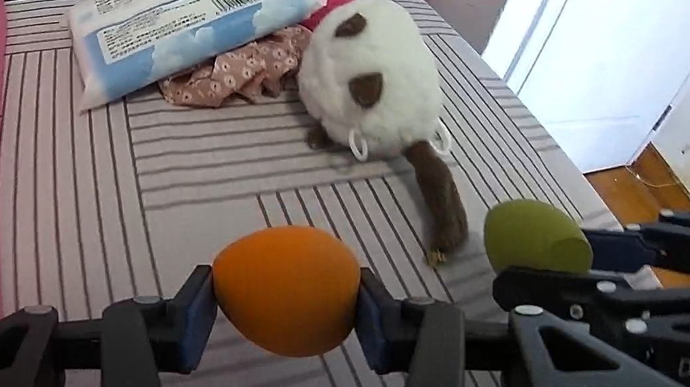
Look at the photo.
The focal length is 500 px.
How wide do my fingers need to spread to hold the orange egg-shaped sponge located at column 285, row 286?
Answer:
4.2 cm.
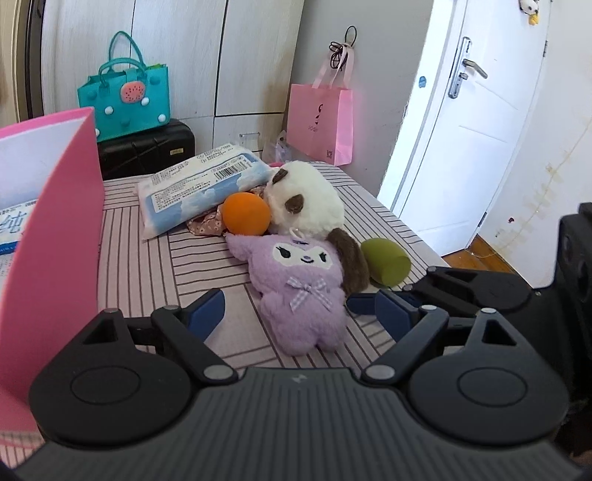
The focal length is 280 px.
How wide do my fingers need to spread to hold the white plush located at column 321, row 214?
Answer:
7.3 cm.
